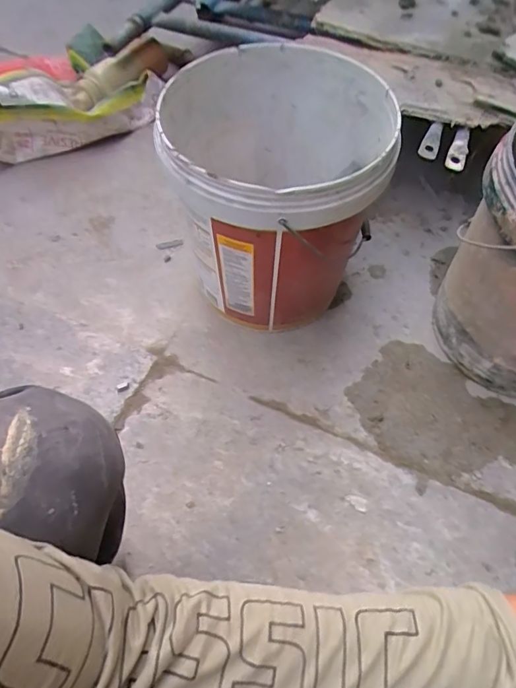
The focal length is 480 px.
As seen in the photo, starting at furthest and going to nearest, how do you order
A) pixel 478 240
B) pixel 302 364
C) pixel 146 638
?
pixel 302 364 > pixel 478 240 > pixel 146 638

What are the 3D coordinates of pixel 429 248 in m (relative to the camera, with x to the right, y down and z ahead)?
(0.328, -0.182, 0.909)

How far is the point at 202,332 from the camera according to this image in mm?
808

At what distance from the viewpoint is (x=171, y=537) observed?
63.2cm

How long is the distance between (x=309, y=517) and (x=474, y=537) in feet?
0.73

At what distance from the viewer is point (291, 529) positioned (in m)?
0.65

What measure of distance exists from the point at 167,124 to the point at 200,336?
1.071ft

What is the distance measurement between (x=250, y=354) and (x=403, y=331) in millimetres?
267

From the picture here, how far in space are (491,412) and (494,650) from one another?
503 mm

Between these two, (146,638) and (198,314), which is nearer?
(146,638)

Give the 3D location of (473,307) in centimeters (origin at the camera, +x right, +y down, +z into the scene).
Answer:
(30.8, -5.2, 67.9)

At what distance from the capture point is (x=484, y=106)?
31.46 inches

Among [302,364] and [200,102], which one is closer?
[200,102]

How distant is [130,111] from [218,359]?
0.64 meters

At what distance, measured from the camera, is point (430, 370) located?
782 millimetres

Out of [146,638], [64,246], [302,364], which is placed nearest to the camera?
[146,638]

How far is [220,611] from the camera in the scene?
294mm

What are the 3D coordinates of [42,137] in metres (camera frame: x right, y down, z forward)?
(-0.429, -0.410, 0.946)

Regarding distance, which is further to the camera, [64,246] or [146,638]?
[64,246]

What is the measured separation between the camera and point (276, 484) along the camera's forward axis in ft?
2.22

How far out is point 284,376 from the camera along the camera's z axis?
0.77 meters

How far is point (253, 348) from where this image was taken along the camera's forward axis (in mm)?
803

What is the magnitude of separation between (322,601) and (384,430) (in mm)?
434
